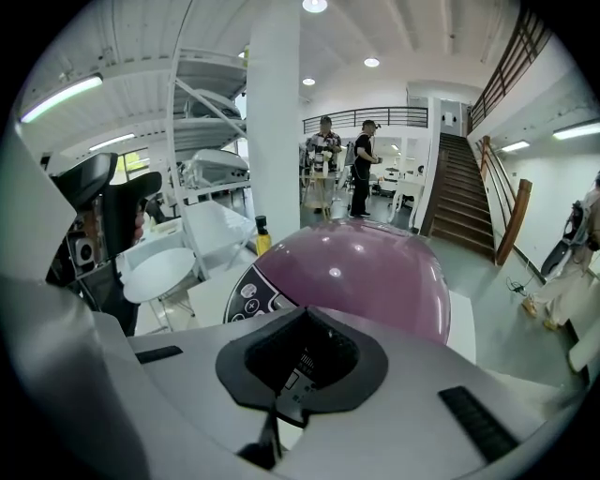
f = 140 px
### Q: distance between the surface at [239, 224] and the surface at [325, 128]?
1.93 m

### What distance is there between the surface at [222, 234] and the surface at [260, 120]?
0.88 m

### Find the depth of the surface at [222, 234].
1.07 m

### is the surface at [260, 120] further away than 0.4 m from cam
yes

